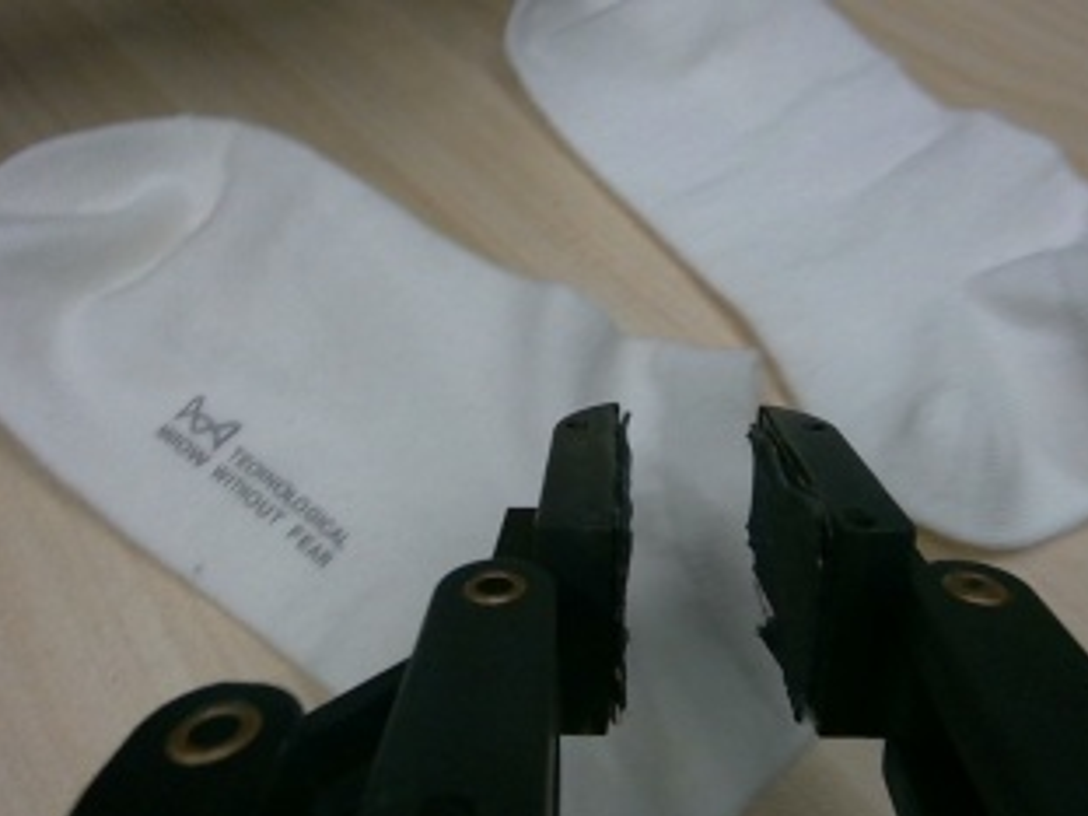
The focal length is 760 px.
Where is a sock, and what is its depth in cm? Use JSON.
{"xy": [285, 376], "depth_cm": 14.9}
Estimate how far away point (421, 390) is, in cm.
14.7
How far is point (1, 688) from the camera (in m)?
0.12
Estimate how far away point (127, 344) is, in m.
0.15
